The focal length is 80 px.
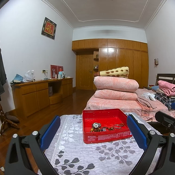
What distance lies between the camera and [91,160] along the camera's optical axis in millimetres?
208

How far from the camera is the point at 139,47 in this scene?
2.86m

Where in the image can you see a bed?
(120, 106)

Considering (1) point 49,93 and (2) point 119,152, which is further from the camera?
(1) point 49,93

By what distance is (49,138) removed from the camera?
0.226ft

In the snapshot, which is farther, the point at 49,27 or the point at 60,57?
the point at 60,57

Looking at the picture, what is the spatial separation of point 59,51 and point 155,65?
3.72 metres

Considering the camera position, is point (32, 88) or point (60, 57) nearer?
point (32, 88)

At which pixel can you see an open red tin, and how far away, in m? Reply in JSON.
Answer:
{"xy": [104, 121], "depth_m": 0.492}

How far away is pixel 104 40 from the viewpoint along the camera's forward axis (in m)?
3.26

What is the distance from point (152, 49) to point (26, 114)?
448.1 cm

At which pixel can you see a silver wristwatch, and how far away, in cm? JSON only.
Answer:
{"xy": [96, 125], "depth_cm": 41.4}

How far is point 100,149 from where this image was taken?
0.27m

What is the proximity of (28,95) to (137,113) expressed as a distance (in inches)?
69.92

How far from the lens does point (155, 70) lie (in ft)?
7.54

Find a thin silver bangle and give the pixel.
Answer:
(117, 126)

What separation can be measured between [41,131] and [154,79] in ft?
11.54

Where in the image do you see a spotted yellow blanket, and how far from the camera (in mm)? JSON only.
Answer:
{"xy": [115, 72], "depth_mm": 1126}

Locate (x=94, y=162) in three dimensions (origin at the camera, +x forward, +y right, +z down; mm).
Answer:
(195, 20, 259)

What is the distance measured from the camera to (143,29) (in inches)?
101.94

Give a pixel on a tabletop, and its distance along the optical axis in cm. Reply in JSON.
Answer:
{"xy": [80, 155], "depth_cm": 23.4}

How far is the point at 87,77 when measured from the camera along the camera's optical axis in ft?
13.52

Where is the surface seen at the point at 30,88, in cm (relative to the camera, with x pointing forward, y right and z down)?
(130.8, -109.1, -0.1)
